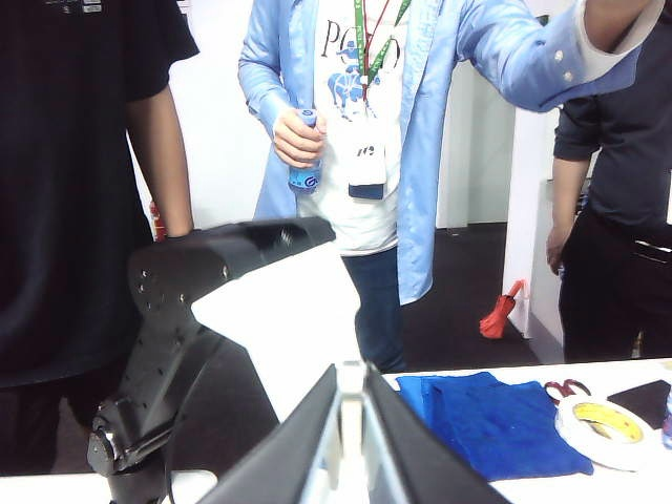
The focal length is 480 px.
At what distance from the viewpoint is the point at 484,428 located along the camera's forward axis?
0.616 metres

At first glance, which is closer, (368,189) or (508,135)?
(368,189)

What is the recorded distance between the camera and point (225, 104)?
2866 millimetres

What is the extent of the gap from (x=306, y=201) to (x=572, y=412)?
54.8 centimetres

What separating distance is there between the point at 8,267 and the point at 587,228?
1.106 meters

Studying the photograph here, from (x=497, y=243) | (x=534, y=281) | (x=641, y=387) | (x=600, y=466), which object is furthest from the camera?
(x=497, y=243)

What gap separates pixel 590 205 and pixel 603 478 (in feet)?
2.256

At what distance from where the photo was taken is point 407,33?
75.3 cm

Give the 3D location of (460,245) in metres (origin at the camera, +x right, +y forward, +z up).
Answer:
(0.800, 3.225, 0.037)

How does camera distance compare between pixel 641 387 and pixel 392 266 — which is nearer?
pixel 641 387

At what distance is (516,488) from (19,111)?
2.235 feet

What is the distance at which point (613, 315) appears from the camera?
43.31 inches

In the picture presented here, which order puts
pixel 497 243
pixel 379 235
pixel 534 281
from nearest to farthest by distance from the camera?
pixel 379 235 < pixel 534 281 < pixel 497 243

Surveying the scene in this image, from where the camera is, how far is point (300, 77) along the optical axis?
0.800m

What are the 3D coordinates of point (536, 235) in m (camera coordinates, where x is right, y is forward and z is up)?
(0.817, 2.017, 0.063)

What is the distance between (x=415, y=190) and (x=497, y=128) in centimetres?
274.3

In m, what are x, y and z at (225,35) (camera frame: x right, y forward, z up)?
(-0.665, 2.735, 1.228)

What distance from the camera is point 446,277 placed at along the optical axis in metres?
2.762

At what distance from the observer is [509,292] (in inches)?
86.52

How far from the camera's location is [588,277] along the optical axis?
44.55 inches

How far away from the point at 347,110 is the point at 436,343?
5.065 feet

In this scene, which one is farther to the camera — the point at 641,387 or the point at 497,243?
the point at 497,243

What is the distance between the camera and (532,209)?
6.618 ft
